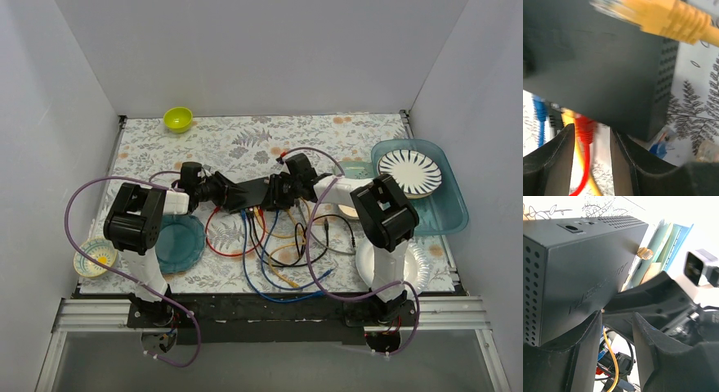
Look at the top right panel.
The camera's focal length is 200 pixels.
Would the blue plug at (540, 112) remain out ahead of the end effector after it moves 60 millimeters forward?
nope
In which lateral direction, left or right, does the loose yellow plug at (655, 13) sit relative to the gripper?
right
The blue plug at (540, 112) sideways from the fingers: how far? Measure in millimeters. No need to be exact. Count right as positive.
-50
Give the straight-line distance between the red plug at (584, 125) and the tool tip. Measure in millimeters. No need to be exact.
12
